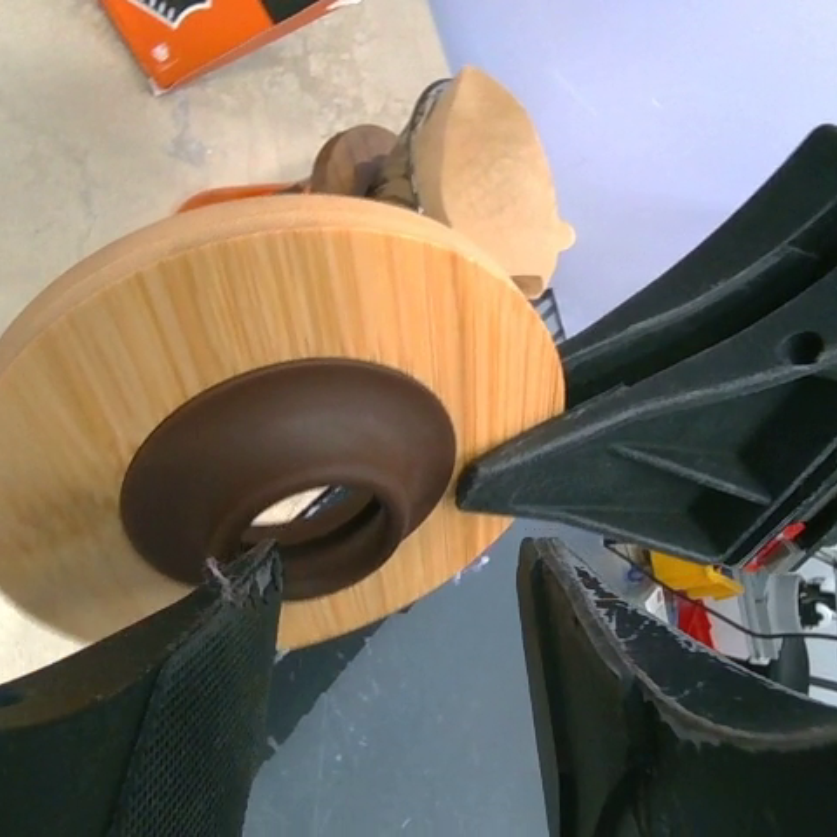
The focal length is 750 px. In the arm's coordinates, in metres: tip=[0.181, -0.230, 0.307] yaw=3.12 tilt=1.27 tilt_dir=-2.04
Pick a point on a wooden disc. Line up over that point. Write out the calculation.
Wooden disc: pixel (260, 283)
Going straight down, the gripper lands at: (362, 553)
Gap right in the image ≈ -0.044 m
Gap up in the image ≈ 0.040 m
Image right, in the arm's axes = (cos(yaw), sin(yaw)) = (cos(3.12), sin(3.12)) = (-1.000, 0.022)
Image up, in the arm's axes = (-sin(yaw), cos(yaw)) = (-0.022, -1.000)
Move = gap right × image right + gap up × image up = -0.044 × (-1.000, 0.022) + 0.040 × (-0.022, -1.000) = (0.043, -0.041) m
New position = tip + move = (0.181, -0.230) + (0.043, -0.041) = (0.224, -0.271) m
Distance to move = √(0.043² + (-0.041)²) = 0.059 m
Lined up already (within 0.02 m)? 0.059 ≥ 0.02, so no
